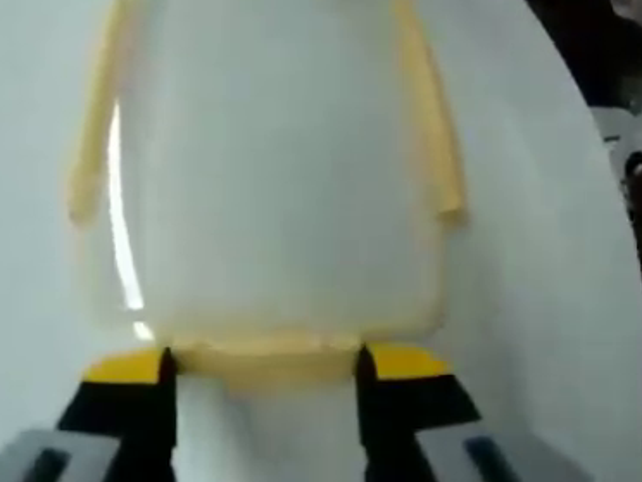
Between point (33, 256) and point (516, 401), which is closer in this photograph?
point (33, 256)

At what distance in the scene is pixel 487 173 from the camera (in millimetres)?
152

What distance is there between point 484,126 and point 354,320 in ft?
0.354

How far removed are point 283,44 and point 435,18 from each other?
0.292 feet

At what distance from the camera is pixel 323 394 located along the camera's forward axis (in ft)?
0.414

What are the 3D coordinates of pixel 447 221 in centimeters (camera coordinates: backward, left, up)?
(-14.5, -5.3, 0.6)

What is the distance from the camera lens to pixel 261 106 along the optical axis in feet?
0.463

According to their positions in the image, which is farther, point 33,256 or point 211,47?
point 211,47

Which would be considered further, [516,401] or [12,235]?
[516,401]

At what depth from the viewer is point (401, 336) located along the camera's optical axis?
13.4cm

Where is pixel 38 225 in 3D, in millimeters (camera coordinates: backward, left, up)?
(-119, 117, 2)

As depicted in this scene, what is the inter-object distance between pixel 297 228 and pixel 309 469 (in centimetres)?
9.5

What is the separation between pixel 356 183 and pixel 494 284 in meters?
0.075

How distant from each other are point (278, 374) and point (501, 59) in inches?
7.47

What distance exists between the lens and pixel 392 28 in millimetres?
158

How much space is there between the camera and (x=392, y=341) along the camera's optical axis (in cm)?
13.2

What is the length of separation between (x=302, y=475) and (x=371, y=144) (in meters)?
0.137

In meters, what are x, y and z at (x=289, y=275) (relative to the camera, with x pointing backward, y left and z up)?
(-0.127, 0.011, -0.012)

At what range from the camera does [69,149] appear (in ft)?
0.412

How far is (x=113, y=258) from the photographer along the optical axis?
0.123 metres

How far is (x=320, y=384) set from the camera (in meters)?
0.124
